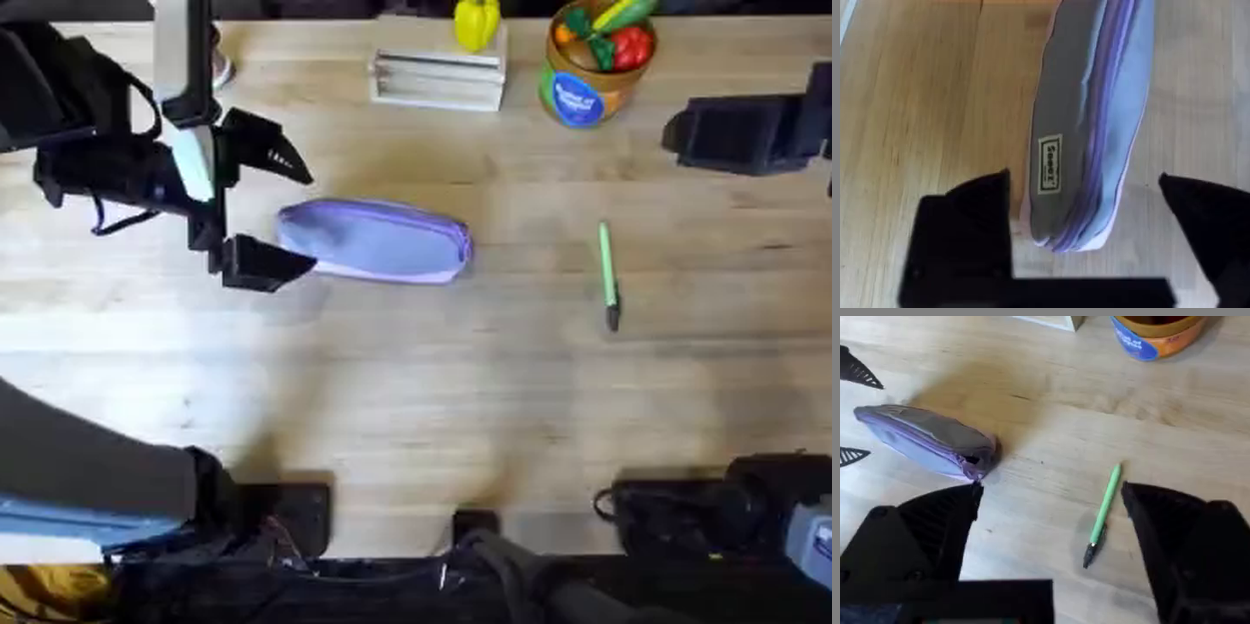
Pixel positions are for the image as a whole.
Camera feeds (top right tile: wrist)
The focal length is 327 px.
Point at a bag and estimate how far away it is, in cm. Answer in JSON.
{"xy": [1086, 117], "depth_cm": 19.0}
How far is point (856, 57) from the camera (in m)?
0.322
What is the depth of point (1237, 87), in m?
0.280
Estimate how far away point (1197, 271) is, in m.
0.256
